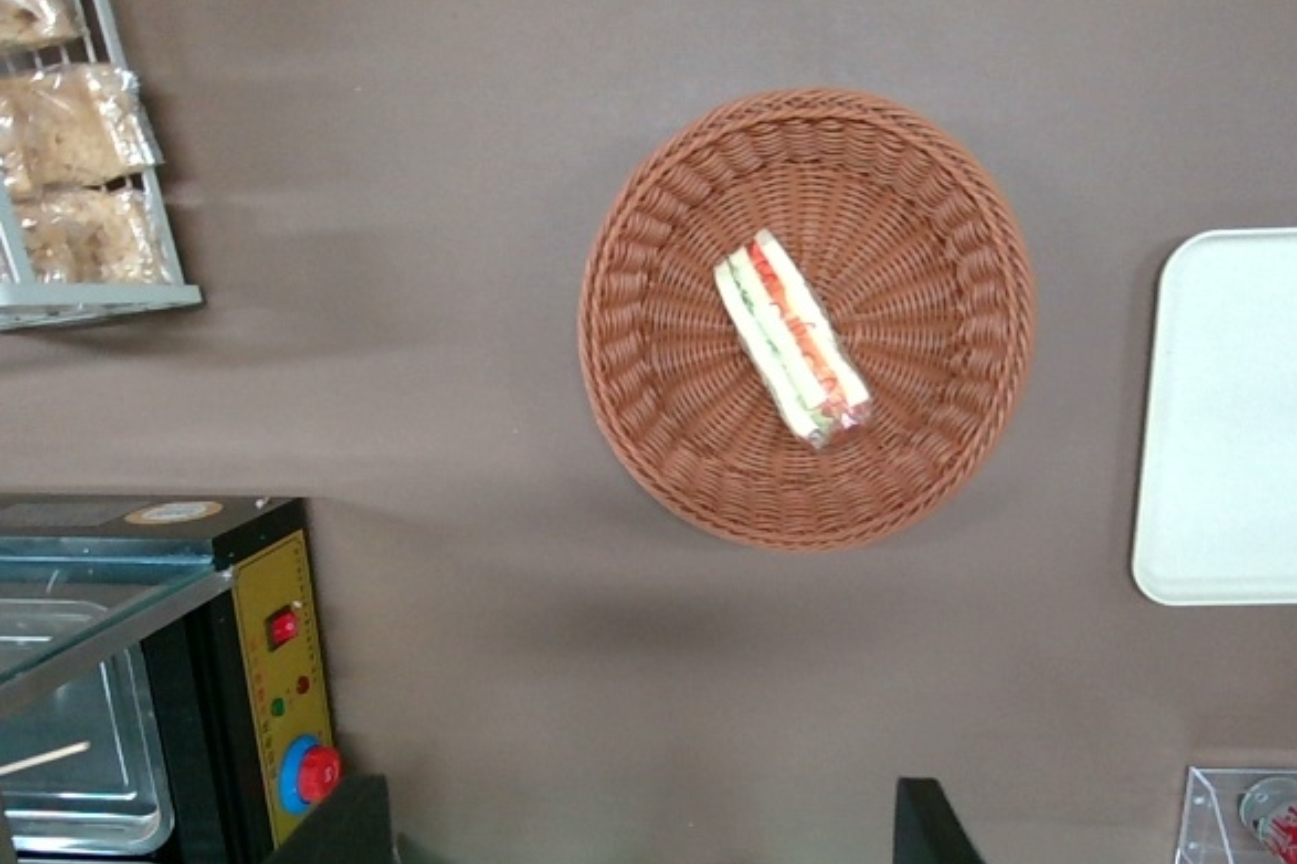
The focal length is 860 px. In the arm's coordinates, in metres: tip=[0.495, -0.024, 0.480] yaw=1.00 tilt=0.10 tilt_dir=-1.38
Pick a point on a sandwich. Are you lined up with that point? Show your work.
Sandwich: at (794, 339)
Going straight down, the gripper lands at: (740, 435)
Error right in the image: about 0.036 m
Error up in the image: about 0.070 m
Image right, in the arm's axes = (cos(yaw), sin(yaw)) = (cos(1.00), sin(1.00)) = (0.540, 0.841)
Image up, in the arm's axes = (-sin(yaw), cos(yaw)) = (-0.841, 0.540)
Move = error right * image right + error up * image up = 0.036 * (0.540, 0.841) + 0.070 * (-0.841, 0.540) = (-0.039, 0.068) m
Target = tip + move = (0.495, -0.024) + (-0.039, 0.068) = (0.456, 0.044) m
Distance to move = sqrt((-0.039)^2 + 0.068^2) = 0.078 m
Lined up (within 0.02 m)? 0.078 >= 0.02, so no
